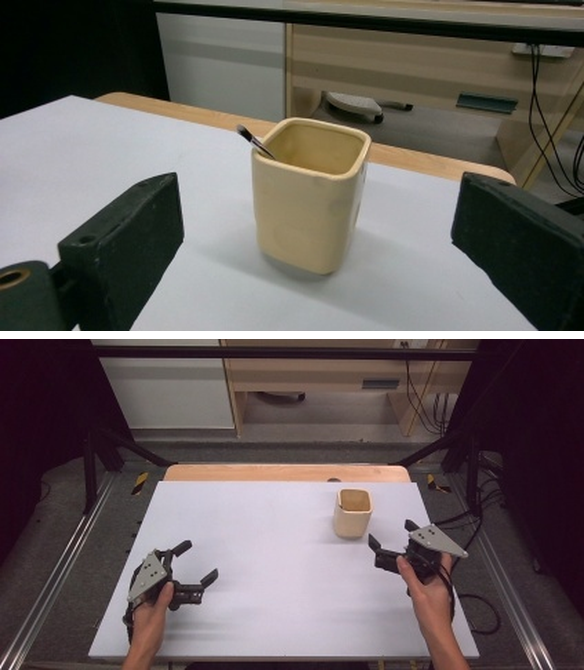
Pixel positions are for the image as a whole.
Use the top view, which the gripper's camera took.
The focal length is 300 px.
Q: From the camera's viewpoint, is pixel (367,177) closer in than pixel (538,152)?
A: Yes
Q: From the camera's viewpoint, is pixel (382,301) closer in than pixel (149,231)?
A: No
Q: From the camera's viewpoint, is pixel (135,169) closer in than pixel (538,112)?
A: Yes
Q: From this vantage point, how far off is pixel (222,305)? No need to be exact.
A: Roughly 9 in
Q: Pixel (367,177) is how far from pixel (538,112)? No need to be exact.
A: Roughly 47 in
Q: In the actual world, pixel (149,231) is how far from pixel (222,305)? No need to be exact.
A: Roughly 8 in
